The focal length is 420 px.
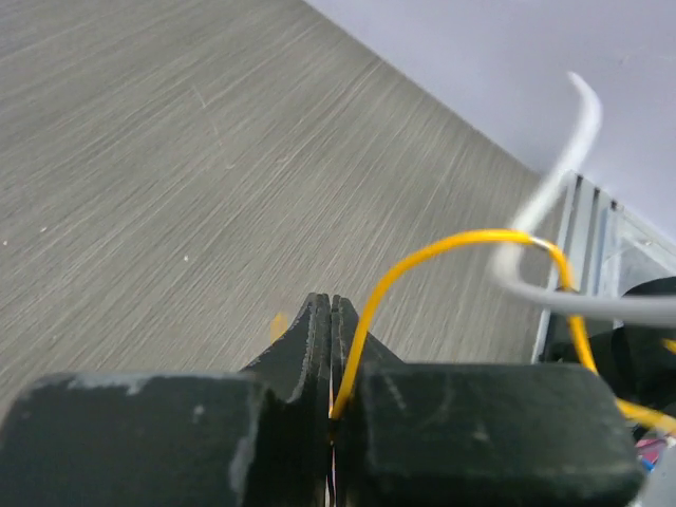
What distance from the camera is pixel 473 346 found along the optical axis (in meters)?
0.359

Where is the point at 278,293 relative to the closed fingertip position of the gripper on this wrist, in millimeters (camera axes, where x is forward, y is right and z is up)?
(163, -42, -10)

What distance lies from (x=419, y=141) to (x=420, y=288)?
0.622 ft

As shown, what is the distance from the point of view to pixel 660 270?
529 millimetres

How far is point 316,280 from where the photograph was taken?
33.0 centimetres

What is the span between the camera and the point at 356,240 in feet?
1.197

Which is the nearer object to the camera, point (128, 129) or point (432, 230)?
point (128, 129)

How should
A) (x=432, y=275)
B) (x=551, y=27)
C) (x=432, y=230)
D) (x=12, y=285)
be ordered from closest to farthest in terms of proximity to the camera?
(x=12, y=285), (x=432, y=275), (x=432, y=230), (x=551, y=27)

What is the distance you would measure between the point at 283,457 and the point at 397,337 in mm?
289

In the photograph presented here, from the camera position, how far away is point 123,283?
0.273 m

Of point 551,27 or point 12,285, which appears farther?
point 551,27

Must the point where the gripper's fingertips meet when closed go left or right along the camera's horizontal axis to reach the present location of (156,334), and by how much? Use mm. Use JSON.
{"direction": "left", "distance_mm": 114}

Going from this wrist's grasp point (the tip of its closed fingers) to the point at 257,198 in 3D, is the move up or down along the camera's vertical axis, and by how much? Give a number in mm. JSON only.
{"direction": "up", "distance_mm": 66}

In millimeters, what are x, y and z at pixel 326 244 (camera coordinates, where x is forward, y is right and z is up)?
(351, -10, 9)

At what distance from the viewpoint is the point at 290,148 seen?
387 mm

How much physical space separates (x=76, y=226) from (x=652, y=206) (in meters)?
0.661

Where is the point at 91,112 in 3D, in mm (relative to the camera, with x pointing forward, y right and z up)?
(324, -196, 113)

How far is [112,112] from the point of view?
13.06 inches

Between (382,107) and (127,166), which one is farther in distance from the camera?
(382,107)

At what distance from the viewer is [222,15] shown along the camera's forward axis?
0.441 m

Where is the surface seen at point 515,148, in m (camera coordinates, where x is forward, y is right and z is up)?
(0.569, 0.244, 0.148)

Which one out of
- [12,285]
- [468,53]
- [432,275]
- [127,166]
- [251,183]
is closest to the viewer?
[12,285]

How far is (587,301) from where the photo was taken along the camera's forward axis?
41.2cm

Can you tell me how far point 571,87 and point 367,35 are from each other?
25.9cm

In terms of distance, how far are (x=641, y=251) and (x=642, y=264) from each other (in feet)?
0.072

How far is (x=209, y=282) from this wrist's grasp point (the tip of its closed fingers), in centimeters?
17.1
